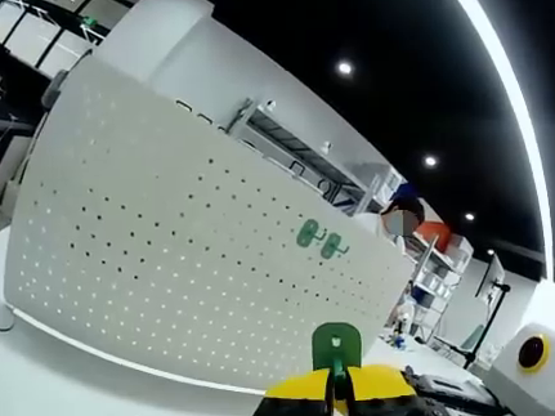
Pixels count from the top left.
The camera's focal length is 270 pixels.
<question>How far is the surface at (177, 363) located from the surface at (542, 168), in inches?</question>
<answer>About 108.4 in.</answer>
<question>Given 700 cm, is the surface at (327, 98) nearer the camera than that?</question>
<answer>Yes.</answer>
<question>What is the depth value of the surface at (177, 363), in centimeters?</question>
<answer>About 36.3 cm.</answer>
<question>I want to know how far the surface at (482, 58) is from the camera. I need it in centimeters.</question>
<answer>About 158.1 cm.</answer>
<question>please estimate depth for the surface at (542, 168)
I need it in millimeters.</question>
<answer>About 1502 mm.</answer>
